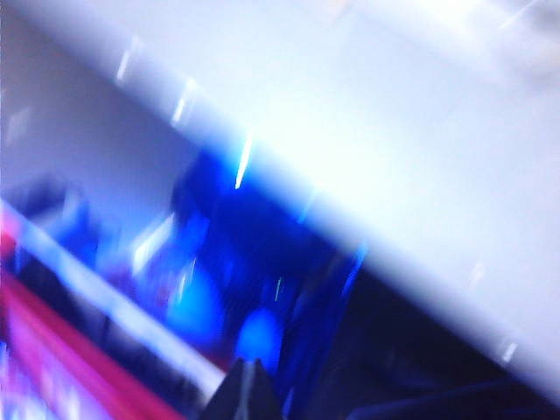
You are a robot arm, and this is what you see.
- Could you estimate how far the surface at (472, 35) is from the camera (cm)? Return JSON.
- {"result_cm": 14.2}
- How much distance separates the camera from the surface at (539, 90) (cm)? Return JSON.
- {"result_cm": 14.1}
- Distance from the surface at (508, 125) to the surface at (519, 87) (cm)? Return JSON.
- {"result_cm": 2.0}
